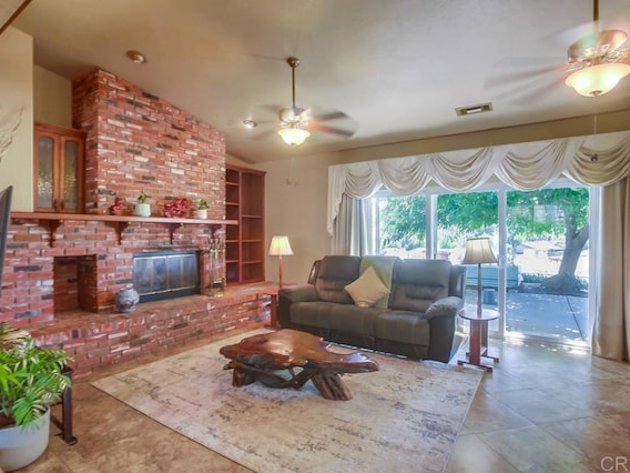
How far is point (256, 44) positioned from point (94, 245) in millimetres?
2754

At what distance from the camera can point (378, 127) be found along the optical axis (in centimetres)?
453

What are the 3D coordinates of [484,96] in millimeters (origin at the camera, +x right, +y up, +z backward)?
(1735, 1439, -3586)

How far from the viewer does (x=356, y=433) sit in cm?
232

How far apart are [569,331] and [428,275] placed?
1.80 m

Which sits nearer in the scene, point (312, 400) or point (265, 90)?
point (312, 400)

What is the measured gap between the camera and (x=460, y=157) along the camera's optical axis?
441 centimetres

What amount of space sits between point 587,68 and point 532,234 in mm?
2614

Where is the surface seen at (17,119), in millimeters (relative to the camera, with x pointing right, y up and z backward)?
(-2769, 1088, -3250)

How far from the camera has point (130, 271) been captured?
4203 mm

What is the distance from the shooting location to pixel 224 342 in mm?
4199

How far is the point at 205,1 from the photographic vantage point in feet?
8.98

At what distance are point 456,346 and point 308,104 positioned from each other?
3.30 m

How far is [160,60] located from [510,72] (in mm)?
3435

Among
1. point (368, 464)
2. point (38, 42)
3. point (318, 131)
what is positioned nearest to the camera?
point (368, 464)

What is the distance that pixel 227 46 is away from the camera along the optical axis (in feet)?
10.7

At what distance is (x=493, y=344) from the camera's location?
4.17 metres

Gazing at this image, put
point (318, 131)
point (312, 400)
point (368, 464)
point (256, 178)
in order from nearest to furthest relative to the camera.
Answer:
1. point (368, 464)
2. point (312, 400)
3. point (318, 131)
4. point (256, 178)

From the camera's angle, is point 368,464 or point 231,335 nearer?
point 368,464

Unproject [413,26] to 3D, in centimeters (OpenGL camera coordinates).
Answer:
(77, 164, -274)

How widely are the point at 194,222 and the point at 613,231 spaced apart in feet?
15.9

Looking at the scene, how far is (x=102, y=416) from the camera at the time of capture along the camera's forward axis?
2549 millimetres

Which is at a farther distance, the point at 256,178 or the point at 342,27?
the point at 256,178
